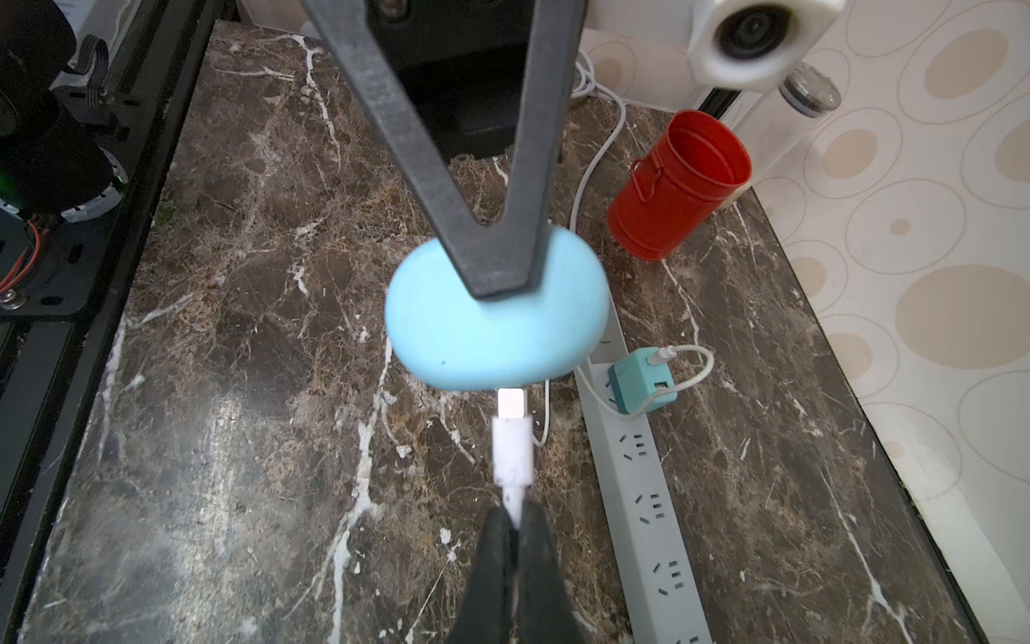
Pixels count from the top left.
[request] In a top-to-bottom list of what's in the photo, would the white power strip be placed ahead of the white plug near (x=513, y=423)?
[reply] No.
[request] Considering only the white plug and the white power strip, is the white power strip in the background or the foreground?
[reply] The background.
